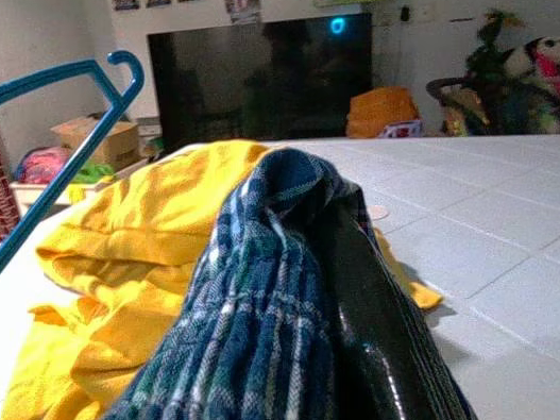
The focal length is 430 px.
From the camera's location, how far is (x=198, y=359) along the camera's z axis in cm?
6.1

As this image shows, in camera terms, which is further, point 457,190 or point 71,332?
point 457,190

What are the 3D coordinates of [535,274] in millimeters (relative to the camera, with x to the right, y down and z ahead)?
(193, 49, 336)

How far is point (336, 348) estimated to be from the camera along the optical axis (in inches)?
2.55

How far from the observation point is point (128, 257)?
282 mm

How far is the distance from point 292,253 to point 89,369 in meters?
0.195

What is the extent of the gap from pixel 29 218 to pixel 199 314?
25.9cm

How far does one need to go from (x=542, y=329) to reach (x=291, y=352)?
0.271m

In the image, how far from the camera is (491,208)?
0.456 m

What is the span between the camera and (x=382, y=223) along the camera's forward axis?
1.471 ft

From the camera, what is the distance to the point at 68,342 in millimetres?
271

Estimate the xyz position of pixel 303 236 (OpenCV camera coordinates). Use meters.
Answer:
(0.004, 0.005, 0.080)

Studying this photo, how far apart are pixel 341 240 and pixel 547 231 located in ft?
1.306

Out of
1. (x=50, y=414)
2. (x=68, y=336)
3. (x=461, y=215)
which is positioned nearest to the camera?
(x=50, y=414)

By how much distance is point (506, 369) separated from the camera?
0.243 m

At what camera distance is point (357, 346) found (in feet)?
0.209

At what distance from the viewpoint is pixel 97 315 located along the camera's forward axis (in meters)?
0.282

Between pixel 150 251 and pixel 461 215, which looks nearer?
pixel 150 251

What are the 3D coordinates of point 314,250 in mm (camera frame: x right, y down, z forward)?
(6, 7, 78)

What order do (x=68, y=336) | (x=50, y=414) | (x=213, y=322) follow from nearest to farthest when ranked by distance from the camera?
(x=213, y=322) < (x=50, y=414) < (x=68, y=336)

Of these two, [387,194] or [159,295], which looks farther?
[387,194]

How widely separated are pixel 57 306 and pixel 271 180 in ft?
0.941
